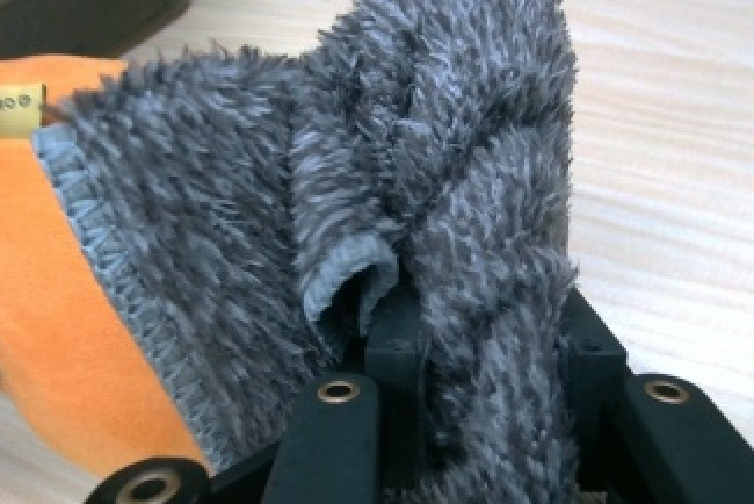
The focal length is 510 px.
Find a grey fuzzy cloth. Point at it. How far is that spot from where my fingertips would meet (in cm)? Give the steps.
Where the fingertips would meet: at (470, 307), depth ≈ 11.2 cm
Grey fuzzy cloth: at (272, 180), depth ≈ 9.3 cm
Ahead = object depth - fingertip depth = 9.3 - 11.2 = -1.9 cm
Right of the fingertips ≈ -3.8 cm
Down from the fingertips ≈ -2.5 cm
Straight-line distance = √(ahead² + right² + down²) = √((-1.9)² + (-3.8)² + (-2.5)²) = 4.9 cm
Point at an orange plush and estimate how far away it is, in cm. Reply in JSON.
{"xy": [24, 298], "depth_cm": 11.2}
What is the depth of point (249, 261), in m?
0.090
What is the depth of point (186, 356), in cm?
8.9
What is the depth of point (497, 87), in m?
0.086
